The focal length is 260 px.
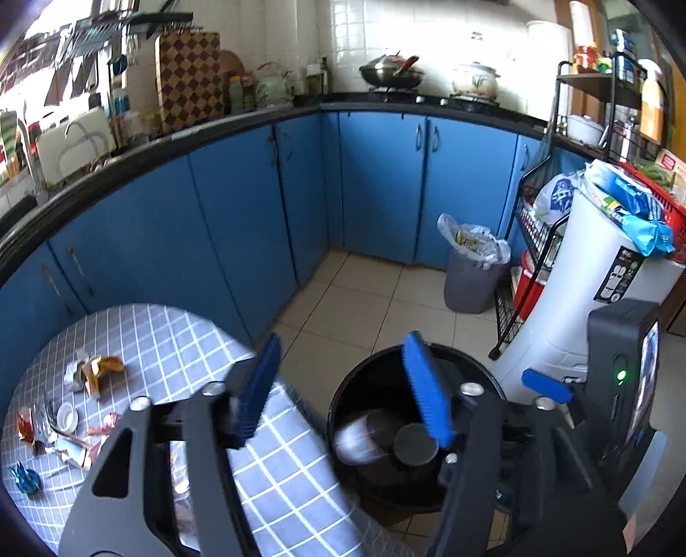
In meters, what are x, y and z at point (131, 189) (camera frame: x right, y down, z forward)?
(-0.418, -0.172, 0.379)

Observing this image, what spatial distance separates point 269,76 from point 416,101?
0.741 m

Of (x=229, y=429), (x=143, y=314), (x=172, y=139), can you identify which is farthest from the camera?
(x=172, y=139)

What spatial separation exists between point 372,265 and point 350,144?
0.620m

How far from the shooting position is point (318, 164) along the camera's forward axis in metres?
1.102

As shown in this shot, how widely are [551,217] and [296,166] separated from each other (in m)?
0.880

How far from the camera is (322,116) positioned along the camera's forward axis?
1.008 meters

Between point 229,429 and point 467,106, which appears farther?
point 467,106

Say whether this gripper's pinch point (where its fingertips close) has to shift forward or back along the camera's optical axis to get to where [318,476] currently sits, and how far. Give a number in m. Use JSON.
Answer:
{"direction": "forward", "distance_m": 0.030}

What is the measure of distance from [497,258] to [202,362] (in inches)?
38.96

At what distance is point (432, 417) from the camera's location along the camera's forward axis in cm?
7.5

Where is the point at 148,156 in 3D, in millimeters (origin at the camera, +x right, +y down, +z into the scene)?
(-404, -250, 401)

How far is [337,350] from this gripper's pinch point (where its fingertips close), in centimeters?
87.6

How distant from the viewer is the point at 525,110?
0.991m

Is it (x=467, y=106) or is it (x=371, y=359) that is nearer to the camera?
(x=371, y=359)

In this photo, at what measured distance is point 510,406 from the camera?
6.6 centimetres

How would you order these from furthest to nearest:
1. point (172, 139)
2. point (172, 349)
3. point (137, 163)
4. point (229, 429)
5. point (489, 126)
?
1. point (489, 126)
2. point (172, 139)
3. point (137, 163)
4. point (172, 349)
5. point (229, 429)

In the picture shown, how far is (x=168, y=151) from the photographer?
0.440 metres

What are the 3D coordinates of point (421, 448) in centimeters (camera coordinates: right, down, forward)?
(14.1, 30.7, 38.3)

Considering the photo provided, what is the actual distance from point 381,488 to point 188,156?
790mm

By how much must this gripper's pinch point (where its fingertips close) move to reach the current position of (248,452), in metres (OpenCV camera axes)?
(-0.078, 0.111, 0.042)

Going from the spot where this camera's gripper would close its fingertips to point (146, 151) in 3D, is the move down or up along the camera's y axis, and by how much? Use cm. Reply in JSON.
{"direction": "up", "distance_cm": 30.2}

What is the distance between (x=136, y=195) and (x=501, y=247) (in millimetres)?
1162

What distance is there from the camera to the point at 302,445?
18.1 centimetres

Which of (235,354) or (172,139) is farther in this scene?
(172,139)

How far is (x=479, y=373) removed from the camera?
11.88 inches

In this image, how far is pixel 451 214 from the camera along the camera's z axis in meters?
1.077
